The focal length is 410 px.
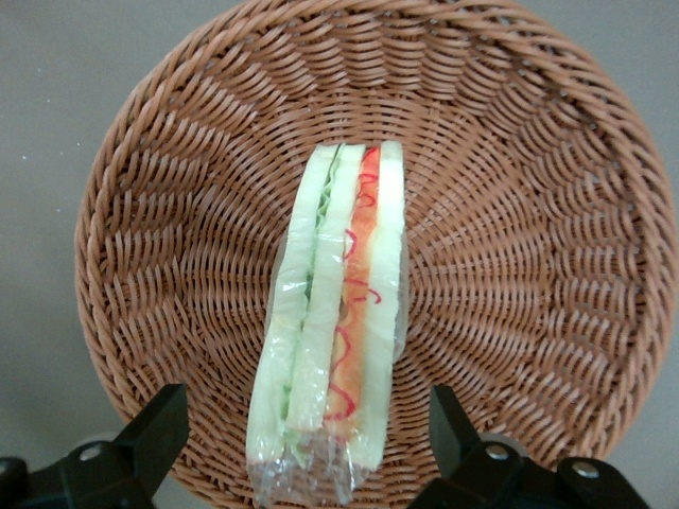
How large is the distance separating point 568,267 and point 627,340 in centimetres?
4.7

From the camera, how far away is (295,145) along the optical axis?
229 millimetres

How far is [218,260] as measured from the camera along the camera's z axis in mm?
245

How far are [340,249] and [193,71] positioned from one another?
111mm

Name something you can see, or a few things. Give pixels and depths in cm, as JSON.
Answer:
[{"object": "sandwich", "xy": [337, 319], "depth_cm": 14.6}, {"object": "basket", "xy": [509, 212], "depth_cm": 22.6}]

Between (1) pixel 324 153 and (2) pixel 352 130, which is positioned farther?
(2) pixel 352 130

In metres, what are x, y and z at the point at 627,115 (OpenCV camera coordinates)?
(0.122, -0.062, 0.175)

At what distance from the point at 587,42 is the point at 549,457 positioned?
0.737ft

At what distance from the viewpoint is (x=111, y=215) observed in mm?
207

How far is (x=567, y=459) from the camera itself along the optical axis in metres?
0.10

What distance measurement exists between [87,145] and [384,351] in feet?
0.74

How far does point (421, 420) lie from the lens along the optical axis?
256 millimetres

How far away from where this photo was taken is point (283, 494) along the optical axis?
0.14 meters

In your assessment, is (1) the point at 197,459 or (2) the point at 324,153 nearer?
(2) the point at 324,153

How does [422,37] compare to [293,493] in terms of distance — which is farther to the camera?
[422,37]

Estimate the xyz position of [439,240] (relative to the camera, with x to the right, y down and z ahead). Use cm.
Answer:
(5.6, -1.1, 23.6)

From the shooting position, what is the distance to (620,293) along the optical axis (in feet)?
0.66

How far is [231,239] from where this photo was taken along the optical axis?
9.51 inches
